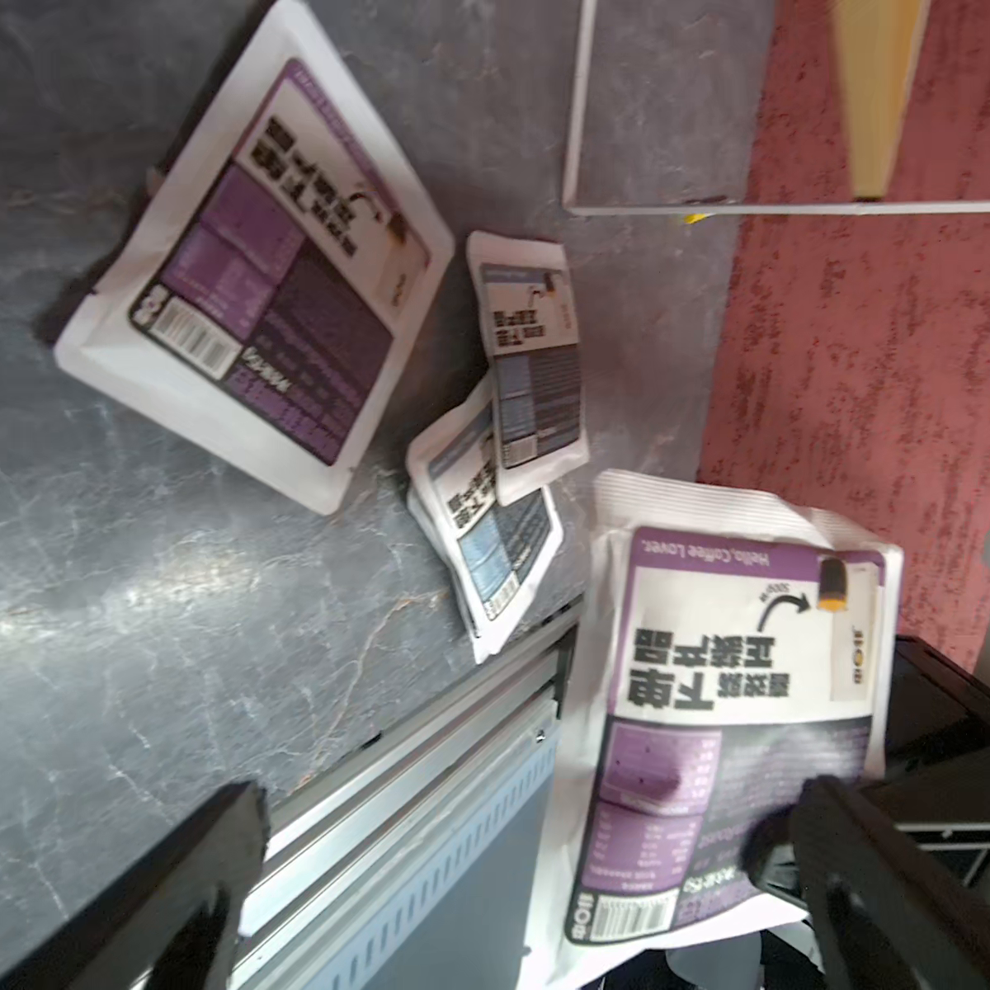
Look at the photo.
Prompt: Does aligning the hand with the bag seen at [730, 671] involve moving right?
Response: Yes.

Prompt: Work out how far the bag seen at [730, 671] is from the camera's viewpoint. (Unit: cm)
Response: 12.6 centimetres.

